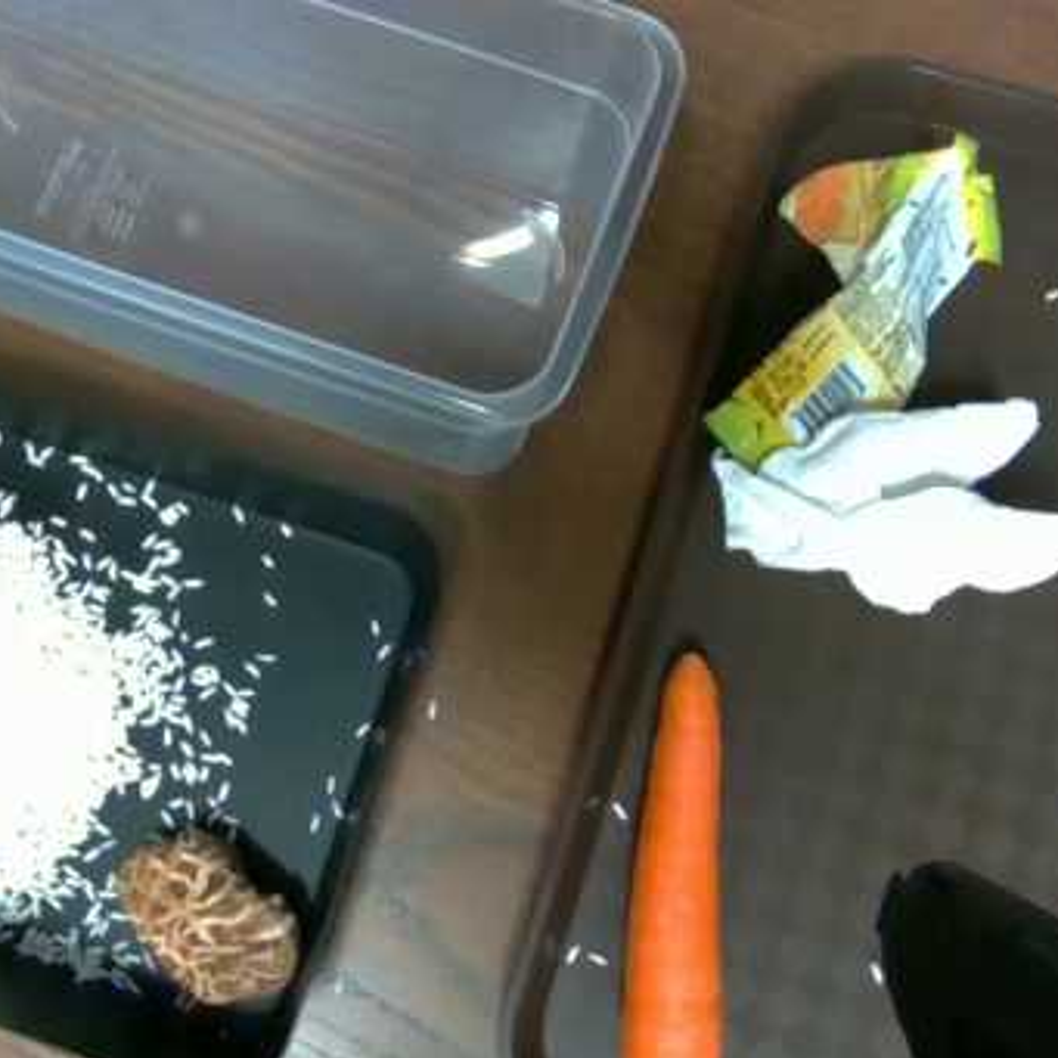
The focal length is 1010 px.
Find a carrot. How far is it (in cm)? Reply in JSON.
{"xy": [674, 1009], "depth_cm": 30.1}
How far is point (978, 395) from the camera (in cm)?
36.1
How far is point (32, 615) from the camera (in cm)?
35.5
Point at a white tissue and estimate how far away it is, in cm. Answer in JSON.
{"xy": [860, 507], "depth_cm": 32.6}
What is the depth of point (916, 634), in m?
0.345
